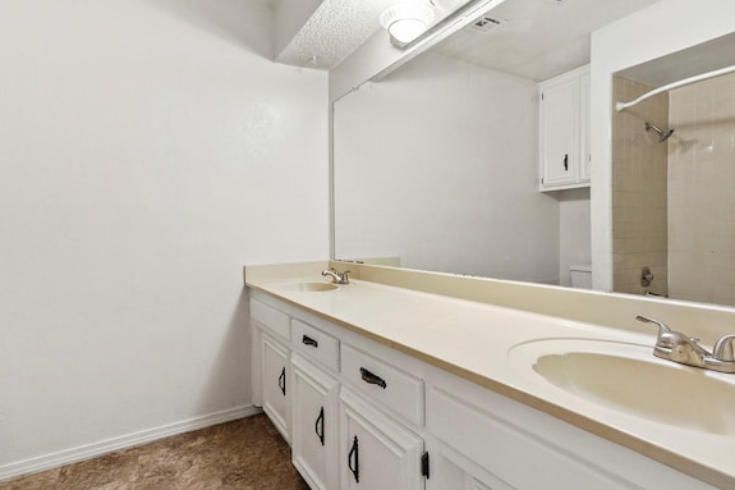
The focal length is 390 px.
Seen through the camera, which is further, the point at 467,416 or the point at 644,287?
the point at 644,287

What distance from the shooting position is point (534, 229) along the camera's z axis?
1.33 m

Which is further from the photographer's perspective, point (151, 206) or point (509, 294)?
point (151, 206)

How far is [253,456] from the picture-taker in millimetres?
1847

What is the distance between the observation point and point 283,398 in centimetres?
184

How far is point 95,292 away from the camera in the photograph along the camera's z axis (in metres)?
1.91

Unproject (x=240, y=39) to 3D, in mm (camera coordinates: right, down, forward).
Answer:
(-705, -1149, 2215)

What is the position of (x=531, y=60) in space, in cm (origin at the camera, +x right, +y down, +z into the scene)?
(55, -62, 131)

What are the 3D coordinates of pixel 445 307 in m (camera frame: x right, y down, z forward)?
(0.28, 0.23, 1.42)

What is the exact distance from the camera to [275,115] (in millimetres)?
2296

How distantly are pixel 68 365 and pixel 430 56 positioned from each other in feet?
7.20

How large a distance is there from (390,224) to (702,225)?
1.34m

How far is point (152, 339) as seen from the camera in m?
2.03

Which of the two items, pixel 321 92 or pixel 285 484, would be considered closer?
pixel 285 484

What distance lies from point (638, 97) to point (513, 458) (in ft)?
3.06

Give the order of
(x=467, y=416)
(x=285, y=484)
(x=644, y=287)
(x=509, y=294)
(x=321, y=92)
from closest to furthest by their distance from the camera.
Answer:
(x=467, y=416), (x=644, y=287), (x=509, y=294), (x=285, y=484), (x=321, y=92)

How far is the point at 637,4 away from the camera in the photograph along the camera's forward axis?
100 cm

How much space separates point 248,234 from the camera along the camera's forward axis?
7.35 feet

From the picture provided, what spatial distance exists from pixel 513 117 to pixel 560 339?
799mm

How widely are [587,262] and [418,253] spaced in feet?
2.71

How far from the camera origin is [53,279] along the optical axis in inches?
71.8

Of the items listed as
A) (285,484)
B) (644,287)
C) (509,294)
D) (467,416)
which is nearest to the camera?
(467,416)

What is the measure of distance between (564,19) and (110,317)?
2257 mm
